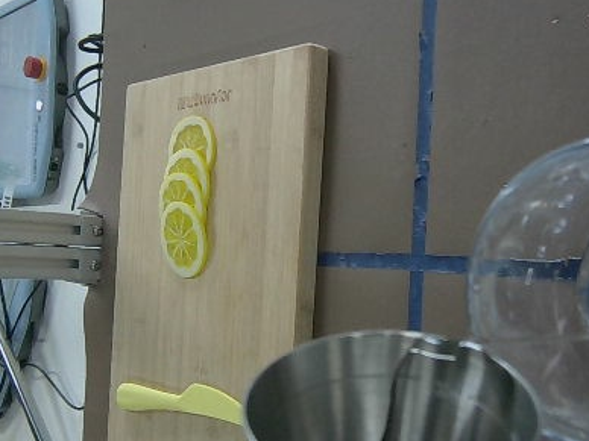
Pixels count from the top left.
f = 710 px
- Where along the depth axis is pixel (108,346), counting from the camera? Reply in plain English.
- Around 666 millimetres.
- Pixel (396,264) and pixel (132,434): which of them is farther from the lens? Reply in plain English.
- That would be pixel (132,434).
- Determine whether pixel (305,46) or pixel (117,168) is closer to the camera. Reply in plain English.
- Pixel (305,46) is closer to the camera.
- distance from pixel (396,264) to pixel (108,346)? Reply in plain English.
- I get 349 millimetres.
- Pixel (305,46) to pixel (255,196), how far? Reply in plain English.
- It's about 109 millimetres.
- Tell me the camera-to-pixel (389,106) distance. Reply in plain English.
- Its depth is about 440 millimetres.
